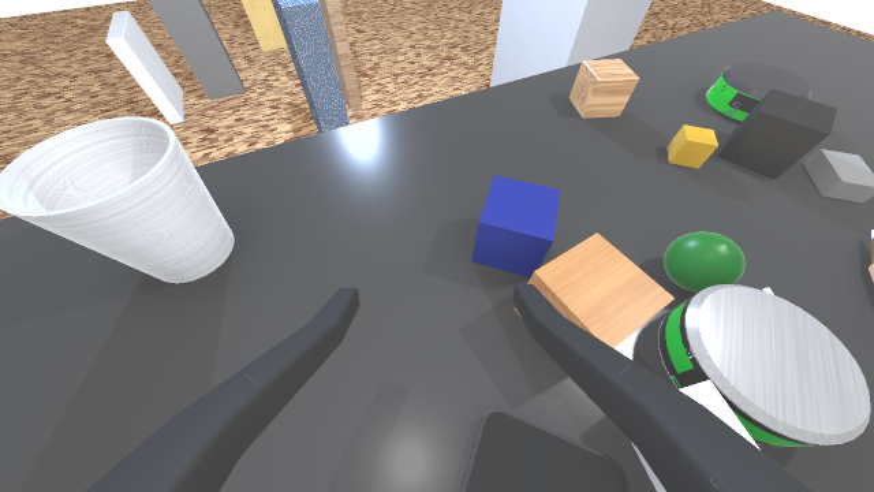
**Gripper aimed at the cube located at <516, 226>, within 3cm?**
No

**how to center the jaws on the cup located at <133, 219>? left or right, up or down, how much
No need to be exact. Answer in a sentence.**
For a straight-on approach to the cup located at <133, 219>, shift the end effector 16cm left and 3cm up.

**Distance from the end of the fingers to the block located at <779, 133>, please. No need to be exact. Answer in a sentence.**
The separation between the fingertips and the block located at <779, 133> measures 36cm.

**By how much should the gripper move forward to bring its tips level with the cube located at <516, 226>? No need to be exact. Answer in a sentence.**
Along where the gripper points, the separation between its tips and the cube located at <516, 226> is 7cm.

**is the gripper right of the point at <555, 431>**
No

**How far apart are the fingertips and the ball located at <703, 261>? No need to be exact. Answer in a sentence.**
The gap between the jaw tips and the ball located at <703, 261> is about 18cm.

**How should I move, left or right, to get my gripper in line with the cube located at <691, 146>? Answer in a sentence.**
Relative to my fingers, the cube located at <691, 146> is on my right.

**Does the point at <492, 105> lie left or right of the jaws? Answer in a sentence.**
For alignment with the point at <492, 105>, the direction of travel is right.

